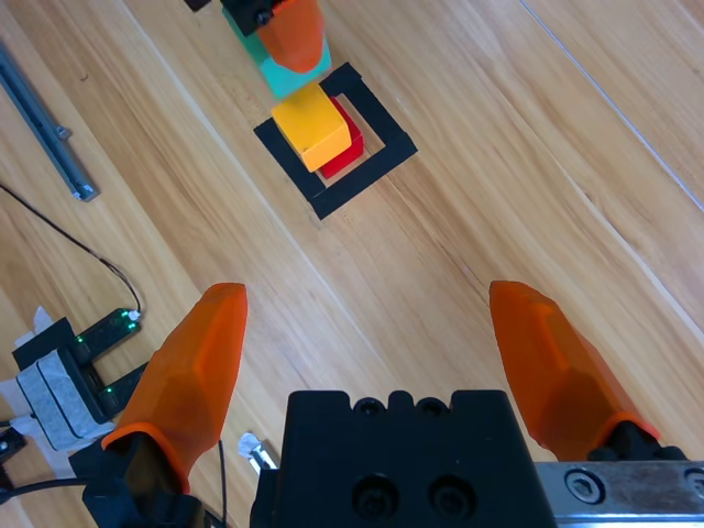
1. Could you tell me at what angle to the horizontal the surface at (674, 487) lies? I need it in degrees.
49°
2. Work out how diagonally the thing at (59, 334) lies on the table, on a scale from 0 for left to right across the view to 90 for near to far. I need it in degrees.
32°
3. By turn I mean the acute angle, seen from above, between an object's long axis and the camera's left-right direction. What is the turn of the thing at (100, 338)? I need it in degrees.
34°
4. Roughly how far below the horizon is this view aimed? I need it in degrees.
83°
